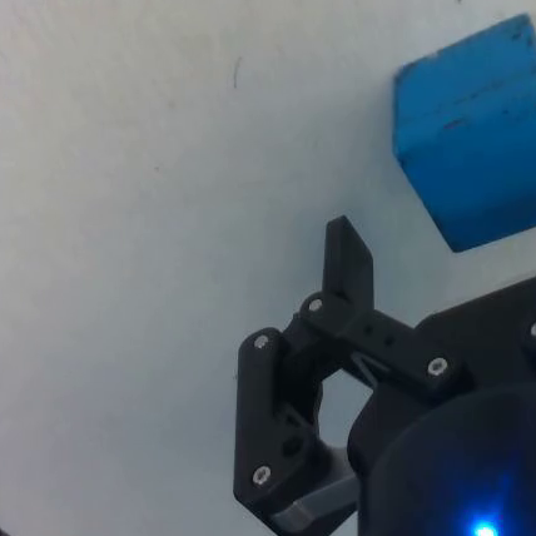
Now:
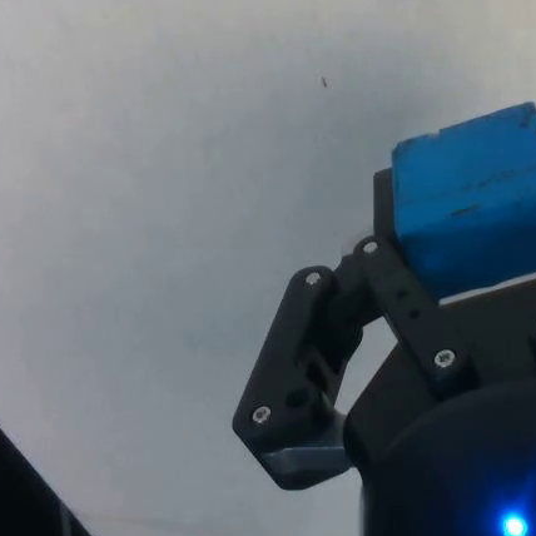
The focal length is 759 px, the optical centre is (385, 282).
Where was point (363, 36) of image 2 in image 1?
out of view
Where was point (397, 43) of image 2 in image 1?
out of view
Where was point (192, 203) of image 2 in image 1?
out of view
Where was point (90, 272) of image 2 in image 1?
out of view
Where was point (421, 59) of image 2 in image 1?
out of view
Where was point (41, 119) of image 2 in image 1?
out of view
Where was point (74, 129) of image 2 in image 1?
out of view
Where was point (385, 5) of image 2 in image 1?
out of view
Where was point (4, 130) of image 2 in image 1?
out of view
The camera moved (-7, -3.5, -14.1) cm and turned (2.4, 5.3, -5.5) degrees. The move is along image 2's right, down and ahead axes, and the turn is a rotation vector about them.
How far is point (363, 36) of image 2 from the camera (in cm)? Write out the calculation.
Match in image 1: out of view, so can't triangulate
Depth by eye ≈ 34.1 cm
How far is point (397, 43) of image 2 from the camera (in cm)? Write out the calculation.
Match in image 1: out of view, so can't triangulate
Depth by eye ≈ 34.3 cm
